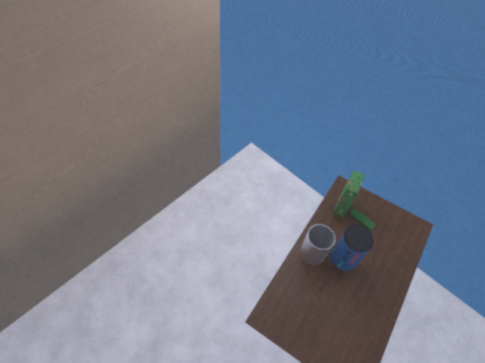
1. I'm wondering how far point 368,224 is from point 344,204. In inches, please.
3.8 in
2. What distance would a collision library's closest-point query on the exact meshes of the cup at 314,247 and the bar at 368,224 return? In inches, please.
5.1 in
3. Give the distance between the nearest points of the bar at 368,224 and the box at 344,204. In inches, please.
0.4 in
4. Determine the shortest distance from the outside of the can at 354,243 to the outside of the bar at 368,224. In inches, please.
3.3 in
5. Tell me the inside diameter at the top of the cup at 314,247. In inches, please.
2.4 in
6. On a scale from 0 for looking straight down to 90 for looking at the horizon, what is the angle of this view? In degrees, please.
35 deg
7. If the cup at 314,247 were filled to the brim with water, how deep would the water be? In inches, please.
3.4 in
